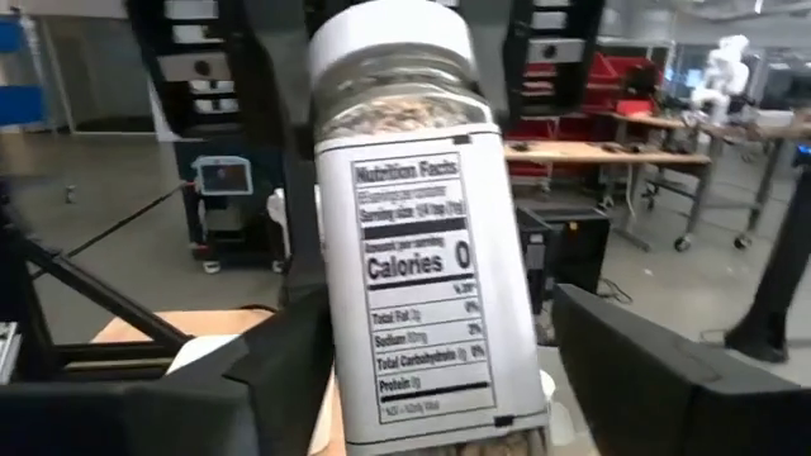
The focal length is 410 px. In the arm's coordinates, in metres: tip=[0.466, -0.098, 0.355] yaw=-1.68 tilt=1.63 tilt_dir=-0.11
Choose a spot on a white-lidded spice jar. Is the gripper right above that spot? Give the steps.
White-lidded spice jar: pixel (437, 360)
Going straight down, the gripper lands at: (446, 299)
Offset right in the image ≈ -0.004 m
Offset up in the image ≈ -0.027 m
Image right, in the arm's axes = (cos(yaw), sin(yaw)) = (cos(-1.68), sin(-1.68)) = (-0.109, -0.994)
Image up, in the arm's axes = (-sin(yaw), cos(yaw)) = (0.994, -0.109)
Move = offset right * image right + offset up * image up = -0.004 * (-0.109, -0.994) + (-0.027) * (0.994, -0.109) = (-0.026, 0.007) m
Goal = tip + move = (0.466, -0.098) + (-0.026, 0.007) = (0.440, -0.091) m
Length of the move = sqrt((-0.026)^2 + 0.007^2) = 0.027 m
Lined up (within 0.02 m)? 0.027 >= 0.02, so no
